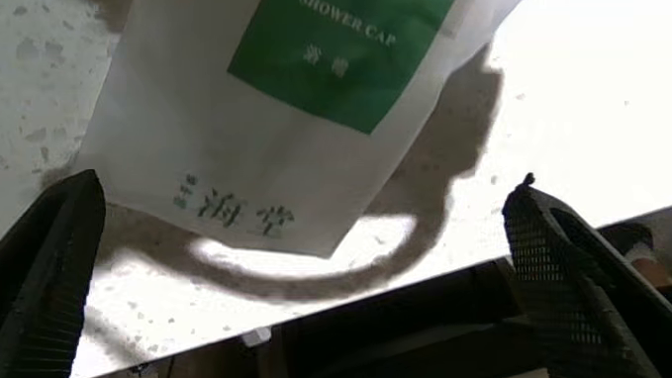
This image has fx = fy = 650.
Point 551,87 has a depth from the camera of 15.4 cm.
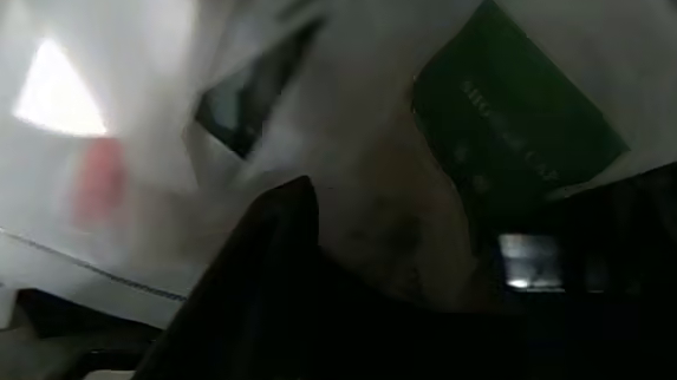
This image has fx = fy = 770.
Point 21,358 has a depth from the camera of 14.9 cm.
